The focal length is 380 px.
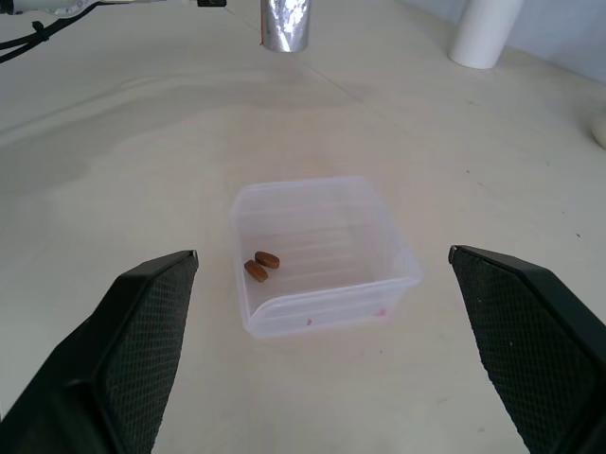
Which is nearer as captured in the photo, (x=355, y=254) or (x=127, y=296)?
(x=127, y=296)

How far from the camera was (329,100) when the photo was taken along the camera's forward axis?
47.3cm

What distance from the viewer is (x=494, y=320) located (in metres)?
0.081

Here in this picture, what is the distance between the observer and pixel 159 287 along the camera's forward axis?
75mm

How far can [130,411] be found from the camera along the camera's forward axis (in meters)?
0.062

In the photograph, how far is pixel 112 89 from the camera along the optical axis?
1.446 ft

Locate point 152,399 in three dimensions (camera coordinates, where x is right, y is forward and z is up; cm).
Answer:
(-2.8, 7.1, -3.4)

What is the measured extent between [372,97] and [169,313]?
467mm

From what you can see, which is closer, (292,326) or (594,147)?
(292,326)

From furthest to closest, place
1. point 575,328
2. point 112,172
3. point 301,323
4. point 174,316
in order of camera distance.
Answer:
point 112,172
point 301,323
point 174,316
point 575,328

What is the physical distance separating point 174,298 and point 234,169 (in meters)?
0.278

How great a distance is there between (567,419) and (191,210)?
0.932 ft

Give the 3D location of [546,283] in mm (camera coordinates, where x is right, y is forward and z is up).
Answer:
(48, 70, -12)

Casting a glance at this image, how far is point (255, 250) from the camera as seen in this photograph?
0.914ft

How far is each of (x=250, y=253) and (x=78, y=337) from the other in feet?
0.708

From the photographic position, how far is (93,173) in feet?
1.101

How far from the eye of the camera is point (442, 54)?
0.627 m

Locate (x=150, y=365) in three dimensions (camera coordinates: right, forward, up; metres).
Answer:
(-0.028, 0.069, -0.027)

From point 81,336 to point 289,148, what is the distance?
0.342 meters

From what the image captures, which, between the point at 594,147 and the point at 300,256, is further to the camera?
the point at 594,147

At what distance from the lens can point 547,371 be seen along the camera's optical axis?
0.211ft

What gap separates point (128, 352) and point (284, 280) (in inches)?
7.90

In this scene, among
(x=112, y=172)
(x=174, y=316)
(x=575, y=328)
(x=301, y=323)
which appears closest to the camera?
(x=575, y=328)
